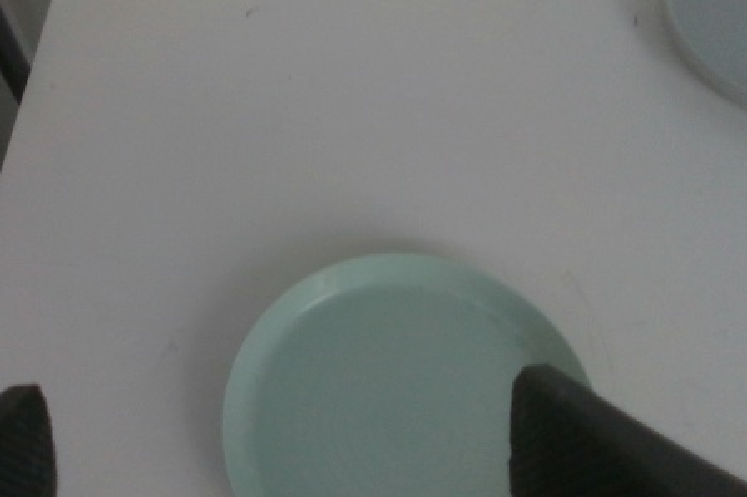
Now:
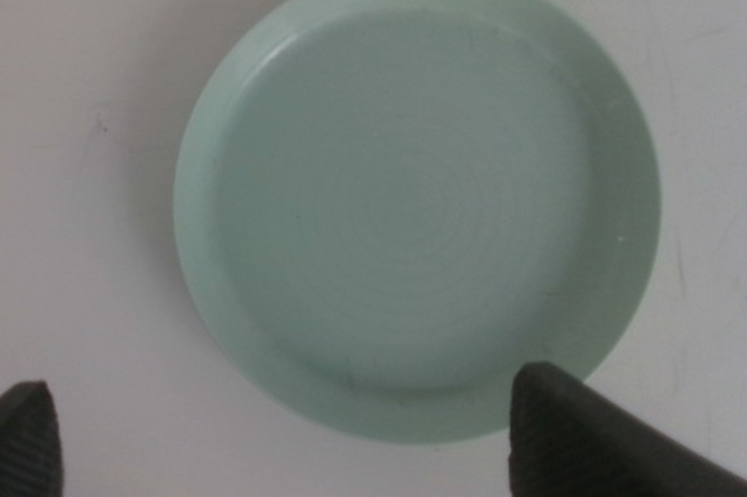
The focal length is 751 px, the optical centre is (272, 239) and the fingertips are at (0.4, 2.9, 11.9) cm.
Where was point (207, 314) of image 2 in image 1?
[240, 496]
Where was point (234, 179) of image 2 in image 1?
[271, 394]
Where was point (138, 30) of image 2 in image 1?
[211, 282]
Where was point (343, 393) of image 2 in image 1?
out of view
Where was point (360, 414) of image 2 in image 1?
out of view
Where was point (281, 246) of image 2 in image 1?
[304, 452]
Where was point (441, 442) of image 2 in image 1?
out of view
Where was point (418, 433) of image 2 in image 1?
out of view
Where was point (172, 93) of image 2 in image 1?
[230, 327]
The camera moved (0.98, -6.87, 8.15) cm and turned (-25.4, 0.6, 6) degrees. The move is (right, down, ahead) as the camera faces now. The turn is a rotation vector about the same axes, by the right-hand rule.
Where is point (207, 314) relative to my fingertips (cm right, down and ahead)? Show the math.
Match in image 1: (240, 496)
Lens distortion: small
With the camera's turn undone = (240, 496) rotated by (25.4, -0.6, -6) degrees = (242, 156)
Shift in y = 156 - 314 = -158 px
Pixels from centre = 156 - 239 = -83 px
Depth = (focal length × move down - pixels from centre × move ahead) / shift = (751 × (-6.87) - (-83) × 8.15) / (-158) = (-5159.37 - (-676.45)) / (-158) = -4482.92 / (-158) = 28.4 cm
Right of the camera = (x - centre x) × depth / focal length = (207 - 272) × 28.4 / 751 = -2.5 cm
Down from the camera = (y - centre y) × depth / focal length = (314 - 239) × 28.4 / 751 = 2.8 cm
Offset = (right, down, depth) - fingertips = (-2.5, 2.8, 28.4) - (0.4, 2.9, 11.9) = (-2.9, -0.1, 16.5) cm
Between the fingers? no
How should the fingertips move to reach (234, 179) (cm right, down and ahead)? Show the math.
Match in image 1: (271, 394)
Lens distortion: small
With the camera's turn undone = (271, 394) rotated by (25.4, -0.6, -6) degrees = (262, 56)
Shift in y = 56 - 179 = -123 px
Pixels from centre = 56 - 239 = -183 px
Depth = (focal length × move down - pixels from centre × move ahead) / shift = (751 × (-6.87) - (-183) × 8.15) / (-123) = (-5159.37 - (-1491.45)) / (-123) = -3667.92 / (-123) = 29.8 cm
Right of the camera = (x - centre x) × depth / focal length = (234 - 272) × 29.8 / 751 = -1.5 cm
Down from the camera = (y - centre y) × depth / focal length = (179 - 239) × 29.8 / 751 = -2.4 cm
Offset = (right, down, depth) - fingertips = (-1.5, -2.4, 29.8) - (0.4, 2.9, 11.9) = (-1.9, -5.3, 17.9) cm
Between the fingers? no
